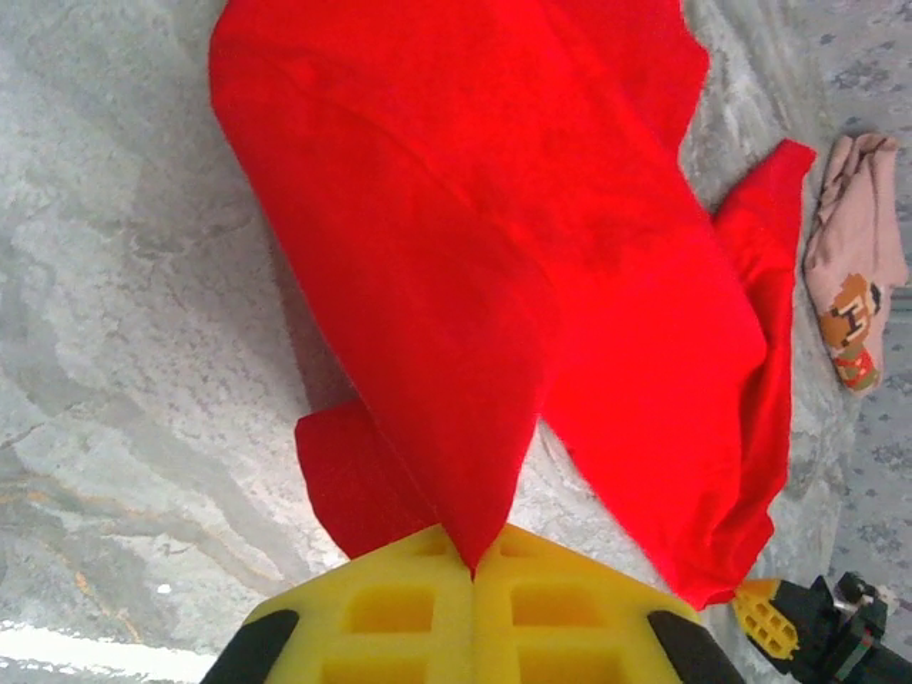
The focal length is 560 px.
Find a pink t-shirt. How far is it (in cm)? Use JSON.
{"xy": [855, 271], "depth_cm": 59.8}
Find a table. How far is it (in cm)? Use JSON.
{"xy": [114, 285], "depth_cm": 17.9}
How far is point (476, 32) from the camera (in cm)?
24.1
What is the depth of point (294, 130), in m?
0.191
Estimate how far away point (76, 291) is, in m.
0.172
